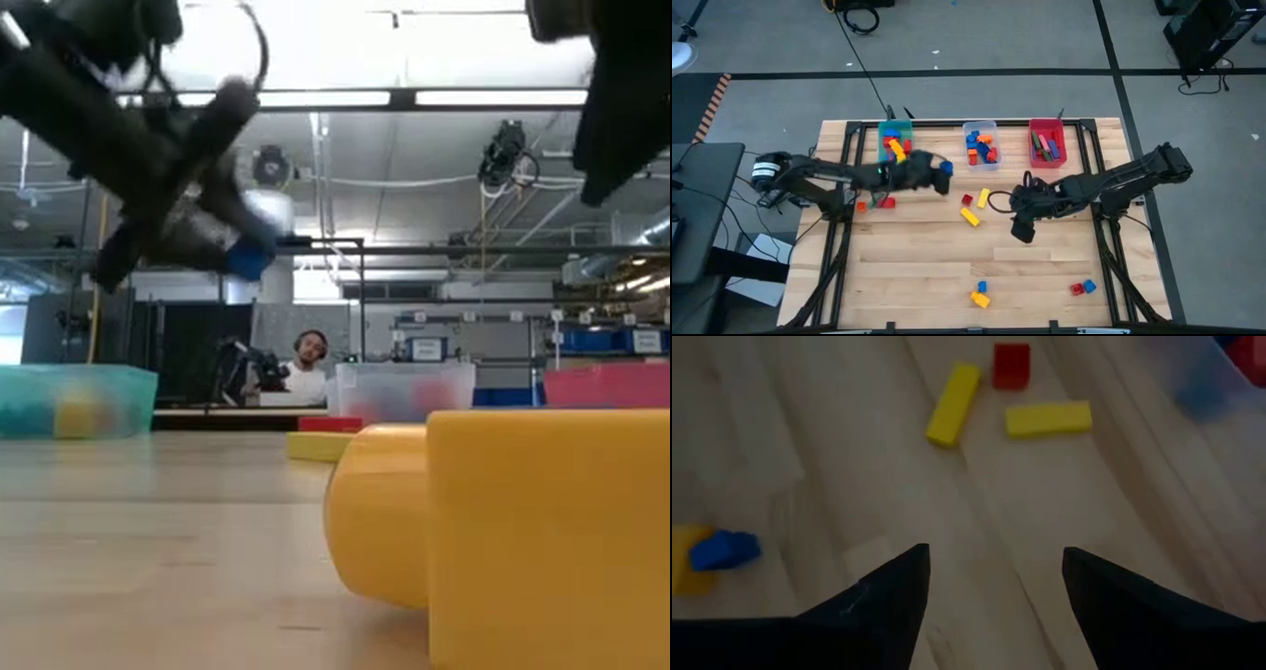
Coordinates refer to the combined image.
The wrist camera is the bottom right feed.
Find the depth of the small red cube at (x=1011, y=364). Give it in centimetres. Close to 25.8 centimetres.
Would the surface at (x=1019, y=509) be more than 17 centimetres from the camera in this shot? Yes
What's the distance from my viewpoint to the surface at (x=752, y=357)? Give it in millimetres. The depth is 297 millimetres.
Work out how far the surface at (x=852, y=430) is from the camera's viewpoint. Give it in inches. Roughly 11.0 inches.
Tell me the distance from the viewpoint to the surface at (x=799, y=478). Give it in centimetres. Close to 27.5 centimetres.
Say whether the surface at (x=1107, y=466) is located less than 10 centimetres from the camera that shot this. No
